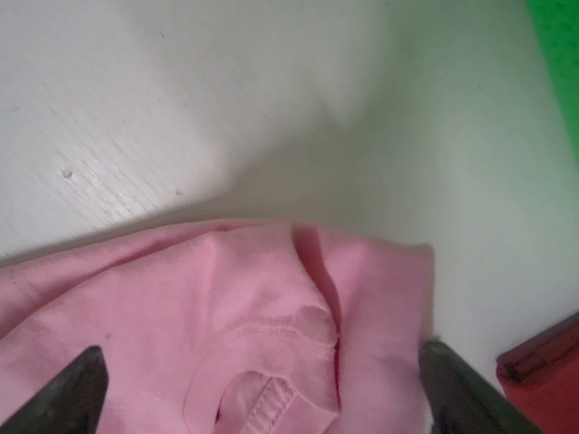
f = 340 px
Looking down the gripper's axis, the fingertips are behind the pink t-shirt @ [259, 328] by 4.5 cm.
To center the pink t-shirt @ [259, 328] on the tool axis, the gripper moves 0.4 cm to the left and 4.3 cm down.
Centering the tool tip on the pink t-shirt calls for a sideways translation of 0.4 cm to the left.
